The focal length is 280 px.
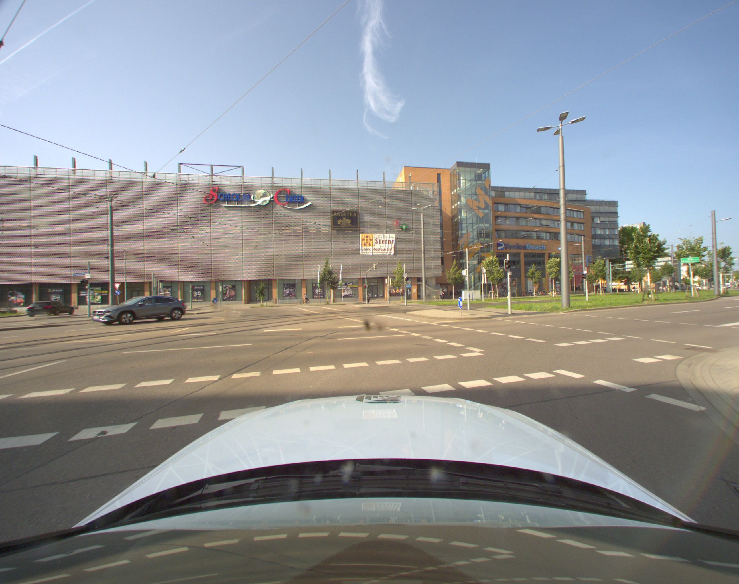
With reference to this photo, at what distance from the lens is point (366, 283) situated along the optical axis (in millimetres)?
45634

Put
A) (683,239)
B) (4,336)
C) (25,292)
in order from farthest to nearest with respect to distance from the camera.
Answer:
1. (25,292)
2. (683,239)
3. (4,336)

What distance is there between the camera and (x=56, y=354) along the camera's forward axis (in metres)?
7.14

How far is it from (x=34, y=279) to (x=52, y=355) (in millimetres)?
60675

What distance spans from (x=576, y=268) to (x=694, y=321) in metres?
56.4

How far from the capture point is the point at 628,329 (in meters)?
9.68

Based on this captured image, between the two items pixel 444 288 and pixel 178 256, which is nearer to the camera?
pixel 178 256

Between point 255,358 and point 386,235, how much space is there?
4979cm

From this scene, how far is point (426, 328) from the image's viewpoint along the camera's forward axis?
423 inches

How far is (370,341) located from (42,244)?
66792mm

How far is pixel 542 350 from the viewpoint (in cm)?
675

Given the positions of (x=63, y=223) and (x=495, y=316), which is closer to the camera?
(x=495, y=316)

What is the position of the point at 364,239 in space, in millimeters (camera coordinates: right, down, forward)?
(-2041, -9823, 53554)

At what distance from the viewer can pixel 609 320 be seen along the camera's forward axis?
39.3ft

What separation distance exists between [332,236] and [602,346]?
1937 inches

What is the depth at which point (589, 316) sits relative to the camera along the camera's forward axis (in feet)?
44.3

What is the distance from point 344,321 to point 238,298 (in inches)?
1715

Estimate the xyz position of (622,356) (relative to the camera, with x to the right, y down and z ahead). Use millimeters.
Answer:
(5480, 1439, 6113)

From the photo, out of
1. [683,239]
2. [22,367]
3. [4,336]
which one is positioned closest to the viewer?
[22,367]

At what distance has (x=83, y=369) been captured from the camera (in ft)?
18.4

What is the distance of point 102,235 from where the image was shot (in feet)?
154

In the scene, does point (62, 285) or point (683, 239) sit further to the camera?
point (62, 285)

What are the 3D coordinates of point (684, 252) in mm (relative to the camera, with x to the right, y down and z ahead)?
(30489, -3693, 27208)
